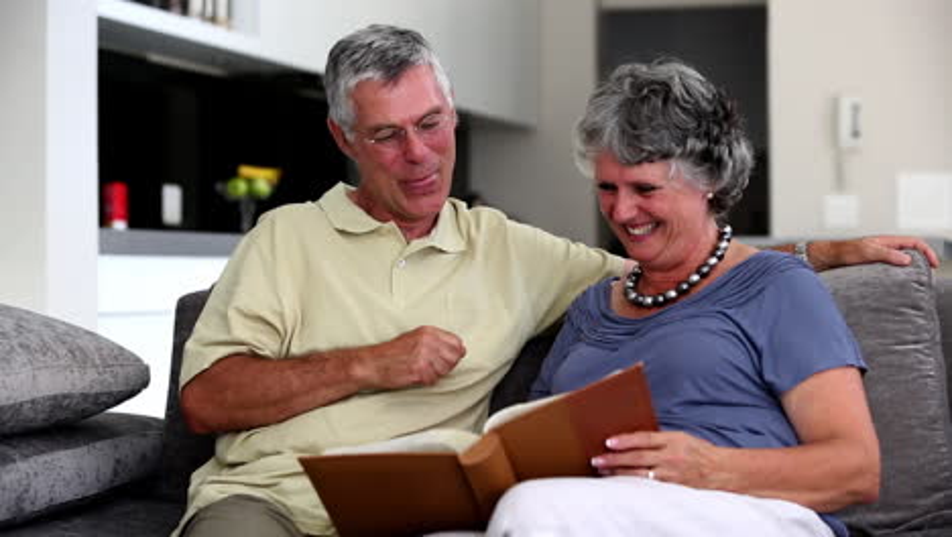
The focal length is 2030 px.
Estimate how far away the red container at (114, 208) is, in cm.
437.7
